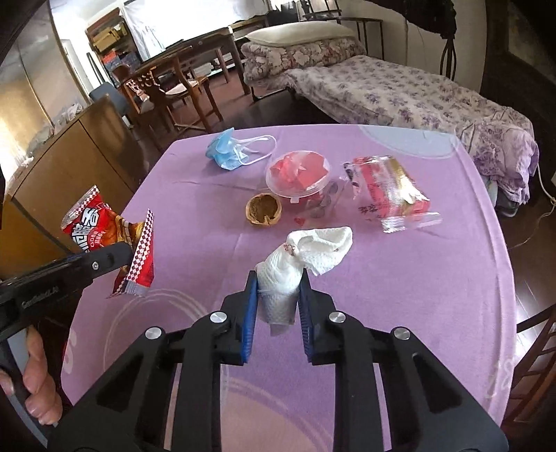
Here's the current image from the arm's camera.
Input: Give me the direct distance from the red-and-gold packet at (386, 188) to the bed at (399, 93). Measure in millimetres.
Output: 728
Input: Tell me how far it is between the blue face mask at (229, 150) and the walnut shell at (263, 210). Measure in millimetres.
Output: 88
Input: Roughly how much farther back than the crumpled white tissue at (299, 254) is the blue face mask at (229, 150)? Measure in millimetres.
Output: 101
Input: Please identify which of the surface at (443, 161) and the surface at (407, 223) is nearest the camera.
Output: surface at (407, 223)
